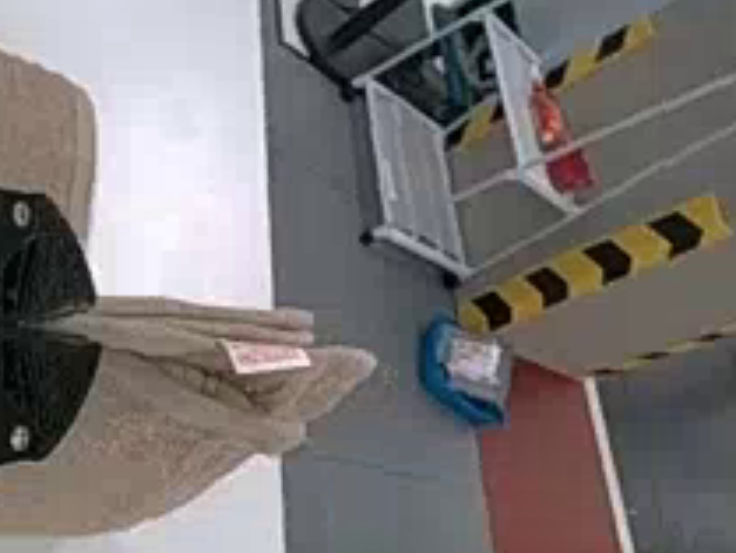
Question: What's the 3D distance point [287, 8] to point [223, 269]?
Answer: 2008 mm

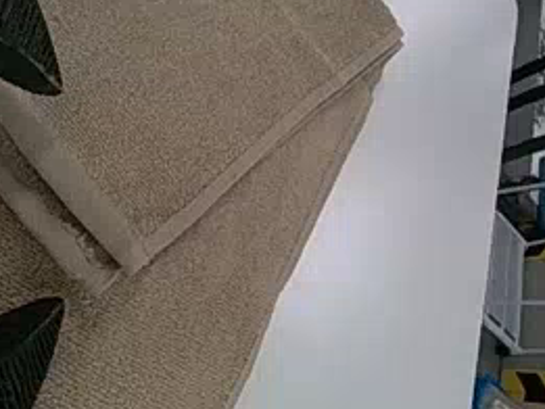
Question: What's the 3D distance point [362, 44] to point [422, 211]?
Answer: 145 mm

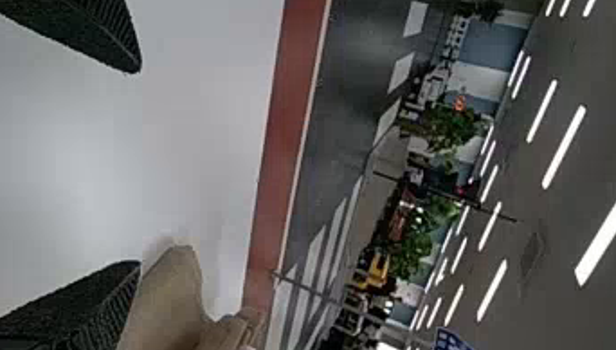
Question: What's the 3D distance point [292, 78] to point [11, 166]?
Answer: 2557 mm

